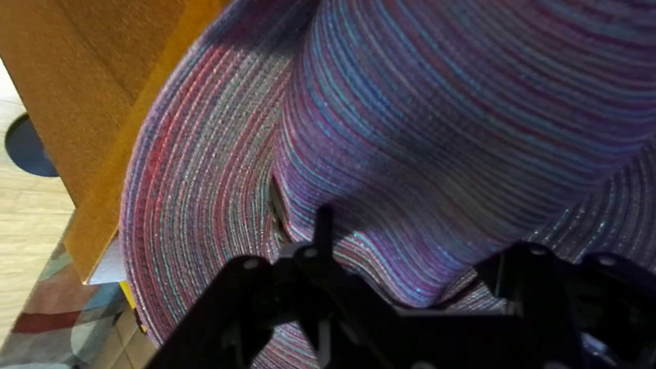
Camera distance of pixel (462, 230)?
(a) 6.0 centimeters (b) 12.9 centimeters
(b) 12.9 centimeters

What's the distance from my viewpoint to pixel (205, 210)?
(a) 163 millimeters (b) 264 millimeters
(a) 163 millimeters

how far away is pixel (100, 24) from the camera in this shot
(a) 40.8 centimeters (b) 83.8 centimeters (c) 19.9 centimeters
(c) 19.9 centimeters

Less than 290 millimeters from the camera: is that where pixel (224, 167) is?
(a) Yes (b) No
(a) Yes

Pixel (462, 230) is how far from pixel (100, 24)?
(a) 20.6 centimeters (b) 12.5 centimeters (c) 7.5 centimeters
(a) 20.6 centimeters

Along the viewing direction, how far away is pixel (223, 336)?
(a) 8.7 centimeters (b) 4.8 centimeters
(a) 8.7 centimeters

